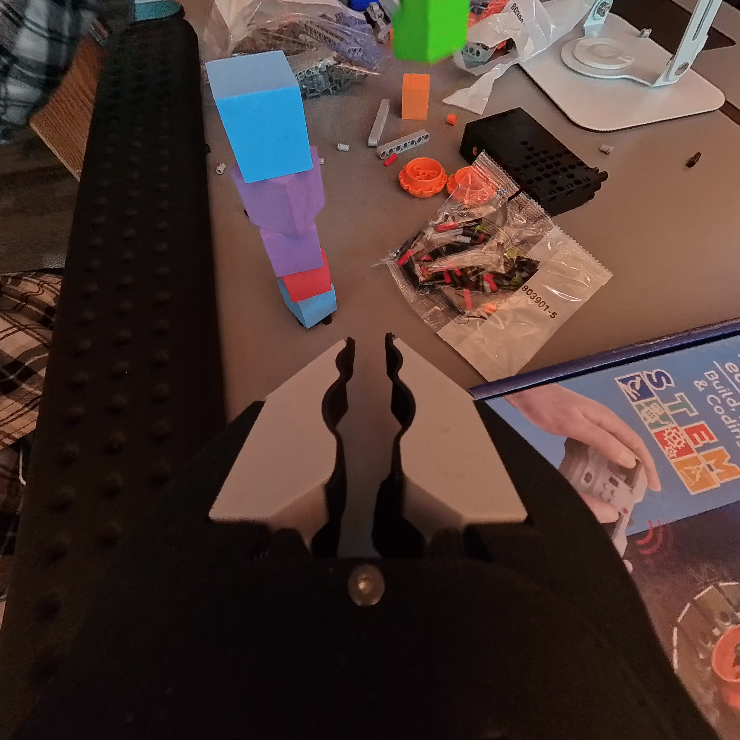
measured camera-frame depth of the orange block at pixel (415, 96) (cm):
29.4
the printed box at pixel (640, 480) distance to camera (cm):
11.5
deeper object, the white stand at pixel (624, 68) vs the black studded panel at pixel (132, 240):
white stand
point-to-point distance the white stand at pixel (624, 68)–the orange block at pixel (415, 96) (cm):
23.7
